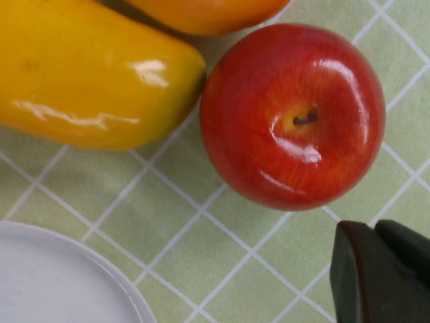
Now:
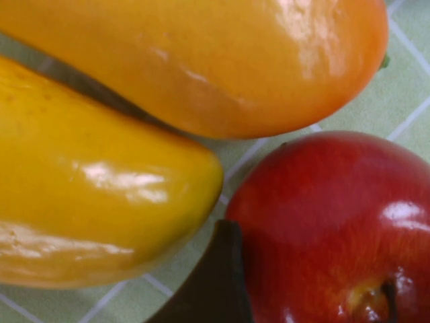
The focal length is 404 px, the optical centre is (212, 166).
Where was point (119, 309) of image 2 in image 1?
on the gripper
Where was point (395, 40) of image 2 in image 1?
out of view
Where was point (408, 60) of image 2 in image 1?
out of view
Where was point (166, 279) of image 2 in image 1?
on the gripper
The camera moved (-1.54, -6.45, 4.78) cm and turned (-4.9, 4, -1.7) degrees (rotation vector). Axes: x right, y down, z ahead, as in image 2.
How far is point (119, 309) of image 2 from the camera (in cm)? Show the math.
Match in image 1: it moves with the camera, so can't triangulate
Estimated depth: about 4.4 cm
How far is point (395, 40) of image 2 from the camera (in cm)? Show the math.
Match in image 1: out of view, so can't triangulate
Estimated depth: about 15.7 cm
